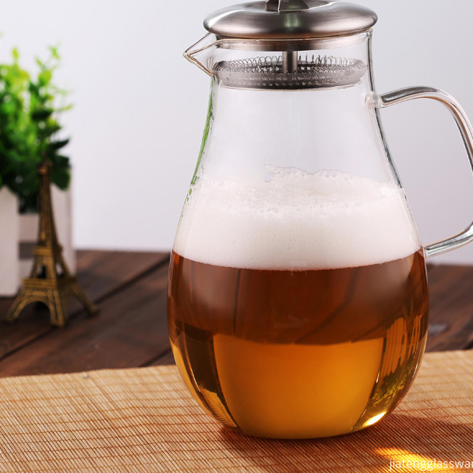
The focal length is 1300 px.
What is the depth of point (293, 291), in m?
0.682
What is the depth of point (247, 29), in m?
0.680
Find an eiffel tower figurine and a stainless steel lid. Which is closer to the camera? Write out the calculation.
Eiffel tower figurine: pixel (48, 266), depth: about 103.9 cm
Stainless steel lid: pixel (290, 19), depth: about 67.6 cm
Compare the depths: 67.6 < 103.9
Answer: stainless steel lid
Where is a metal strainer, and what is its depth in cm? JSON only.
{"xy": [289, 72], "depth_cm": 69.6}
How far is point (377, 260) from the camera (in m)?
0.698
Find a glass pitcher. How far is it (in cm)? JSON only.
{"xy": [300, 228], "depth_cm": 68.8}
